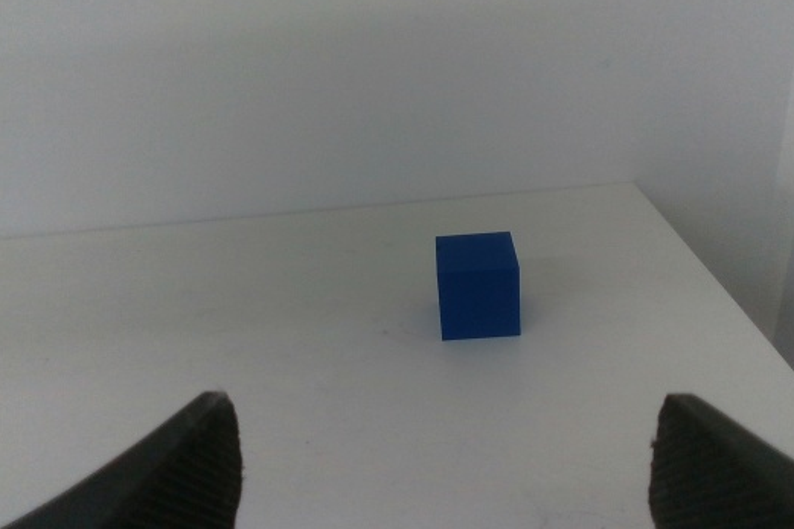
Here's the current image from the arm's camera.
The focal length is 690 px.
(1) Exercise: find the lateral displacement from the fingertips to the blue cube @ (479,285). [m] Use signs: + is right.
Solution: +0.03
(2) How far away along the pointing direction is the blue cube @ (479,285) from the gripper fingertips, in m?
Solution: 0.30
